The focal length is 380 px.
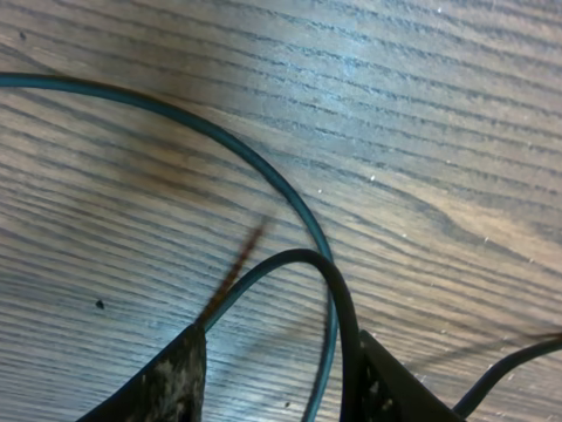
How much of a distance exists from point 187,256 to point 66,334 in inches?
2.07

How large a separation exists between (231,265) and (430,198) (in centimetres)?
7.7

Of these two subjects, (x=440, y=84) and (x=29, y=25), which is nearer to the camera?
(x=29, y=25)

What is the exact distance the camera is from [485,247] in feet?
0.49

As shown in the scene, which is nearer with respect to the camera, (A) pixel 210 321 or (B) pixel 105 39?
(B) pixel 105 39

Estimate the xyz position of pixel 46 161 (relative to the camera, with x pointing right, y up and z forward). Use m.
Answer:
(-0.074, 0.016, 0.119)

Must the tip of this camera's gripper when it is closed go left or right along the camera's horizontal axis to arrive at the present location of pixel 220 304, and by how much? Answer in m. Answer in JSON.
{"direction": "left", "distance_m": 0.021}

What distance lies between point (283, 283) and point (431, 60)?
3.66 inches

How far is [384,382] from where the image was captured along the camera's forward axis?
6.6cm

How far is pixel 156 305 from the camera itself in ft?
0.45

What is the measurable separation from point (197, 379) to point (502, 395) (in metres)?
0.15

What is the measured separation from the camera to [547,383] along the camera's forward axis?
0.568ft

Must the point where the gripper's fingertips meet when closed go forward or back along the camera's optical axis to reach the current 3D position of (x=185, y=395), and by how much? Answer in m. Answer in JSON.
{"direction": "back", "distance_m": 0.017}

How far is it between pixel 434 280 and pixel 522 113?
70 mm

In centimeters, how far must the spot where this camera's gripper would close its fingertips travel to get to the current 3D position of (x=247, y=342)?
5.5

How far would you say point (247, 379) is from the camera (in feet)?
0.49

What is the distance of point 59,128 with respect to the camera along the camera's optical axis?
0.12m

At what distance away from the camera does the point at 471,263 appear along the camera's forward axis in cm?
15.1

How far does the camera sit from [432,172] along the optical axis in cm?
13.8

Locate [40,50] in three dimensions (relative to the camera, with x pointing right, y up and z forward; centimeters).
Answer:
(-7.1, 4.7, 11.1)

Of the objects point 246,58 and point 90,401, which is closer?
point 246,58

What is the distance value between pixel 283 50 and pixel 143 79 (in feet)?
0.15

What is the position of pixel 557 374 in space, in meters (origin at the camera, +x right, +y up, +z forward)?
(0.127, -0.075, 0.173)

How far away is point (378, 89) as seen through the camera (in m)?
0.13

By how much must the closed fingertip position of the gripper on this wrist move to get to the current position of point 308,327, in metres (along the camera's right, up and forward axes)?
(0.012, -0.011, 0.053)
